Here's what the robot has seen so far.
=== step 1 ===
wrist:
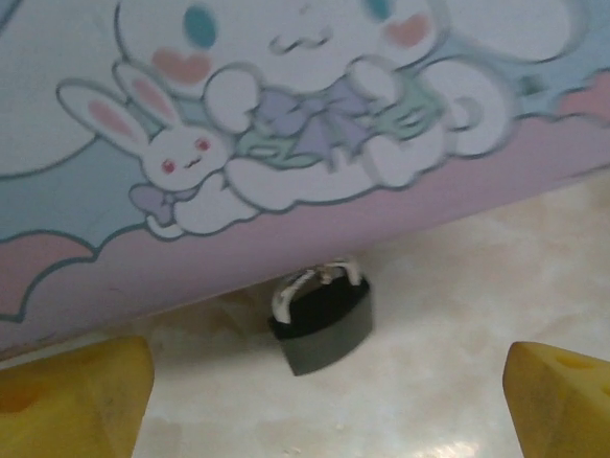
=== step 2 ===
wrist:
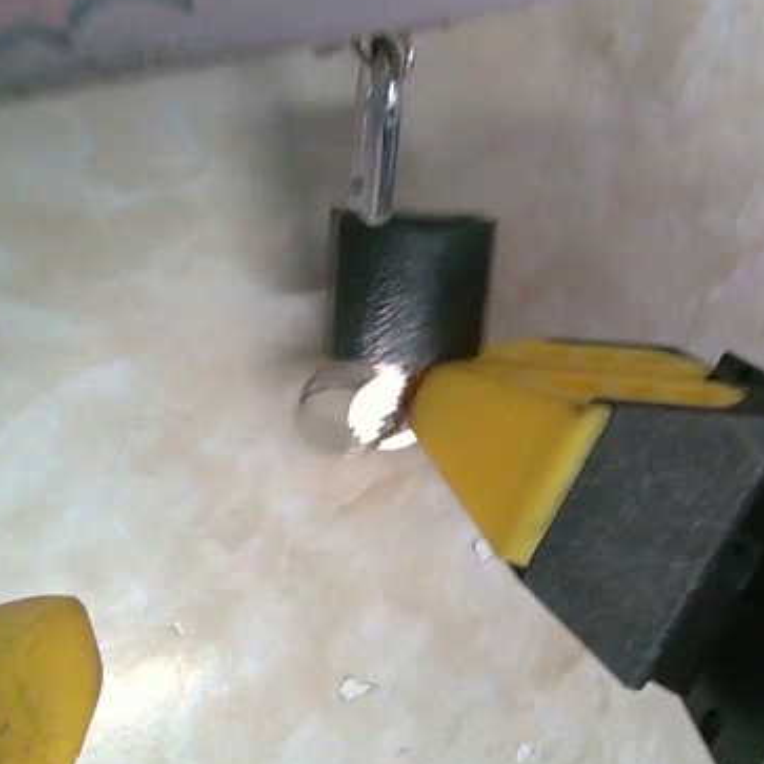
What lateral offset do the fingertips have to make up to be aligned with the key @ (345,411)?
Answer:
32 millimeters left.
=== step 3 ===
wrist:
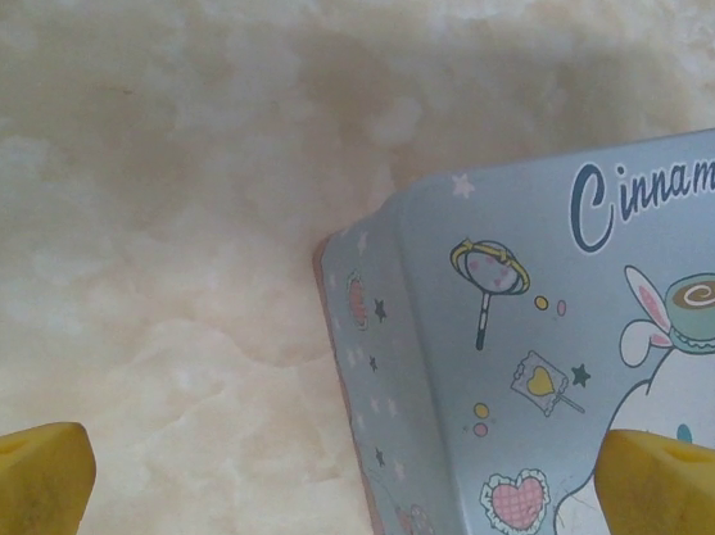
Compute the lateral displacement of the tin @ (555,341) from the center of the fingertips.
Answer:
52 millimeters right.
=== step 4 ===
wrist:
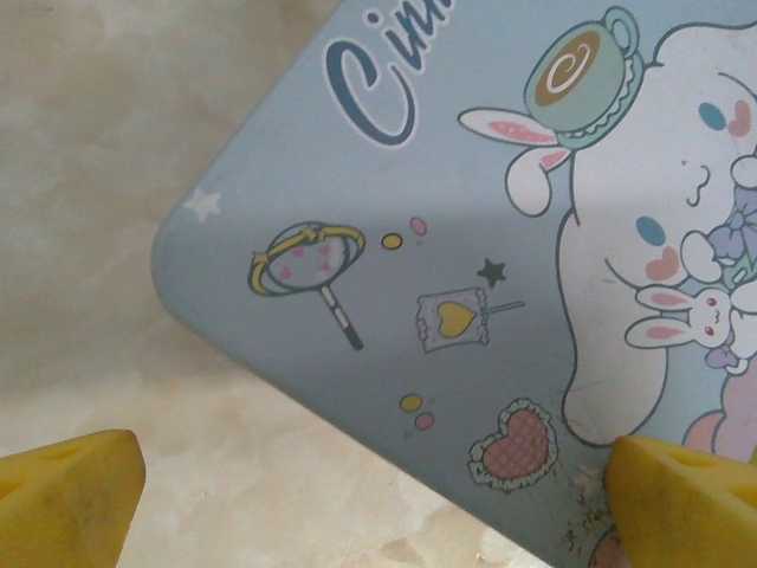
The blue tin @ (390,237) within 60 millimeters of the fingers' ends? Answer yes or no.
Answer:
Yes.
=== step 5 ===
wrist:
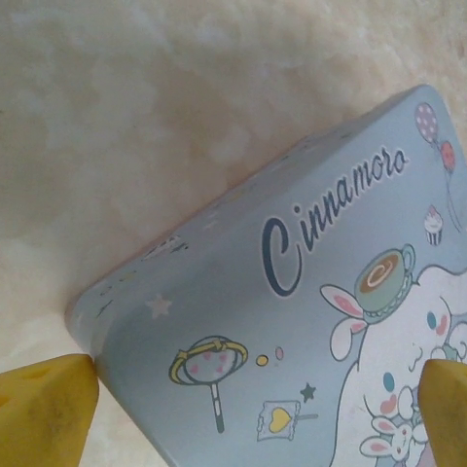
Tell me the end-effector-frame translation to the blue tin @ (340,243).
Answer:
27 millimeters right, 13 millimeters up, 46 millimeters forward.
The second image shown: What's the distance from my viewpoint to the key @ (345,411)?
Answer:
161 millimeters.
